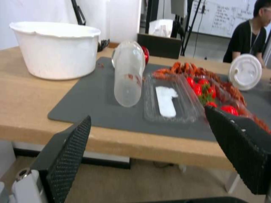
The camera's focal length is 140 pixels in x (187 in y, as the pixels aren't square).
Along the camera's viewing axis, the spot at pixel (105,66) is 50.1 cm out.
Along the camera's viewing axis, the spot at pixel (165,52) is 72.3 cm out.
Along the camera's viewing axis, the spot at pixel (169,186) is 107.1 cm out.
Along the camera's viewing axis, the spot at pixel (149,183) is 106.8 cm out.
